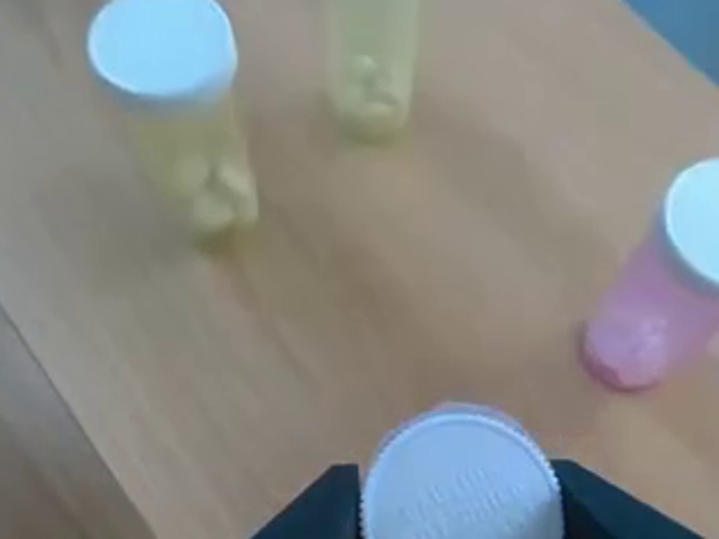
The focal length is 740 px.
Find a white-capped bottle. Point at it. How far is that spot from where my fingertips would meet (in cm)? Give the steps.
Where the fingertips would meet: at (458, 494), depth ≈ 10.9 cm
White-capped bottle: at (462, 517), depth ≈ 9.1 cm
Ahead = object depth - fingertip depth = 9.1 - 10.9 = -1.8 cm
Right of the fingertips ≈ -0.1 cm
Down from the fingertips ≈ 0.0 cm
Total distance = √(ahead² + right² + down²) = √((-1.8)² + (-0.1)² + 0.0²) = 1.8 cm
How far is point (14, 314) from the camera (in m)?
0.180
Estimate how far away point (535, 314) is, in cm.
18.6
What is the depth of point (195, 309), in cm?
18.2
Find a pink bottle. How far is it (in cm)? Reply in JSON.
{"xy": [697, 275], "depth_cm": 12.3}
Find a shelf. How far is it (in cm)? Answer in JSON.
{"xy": [60, 389], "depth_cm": 17.4}
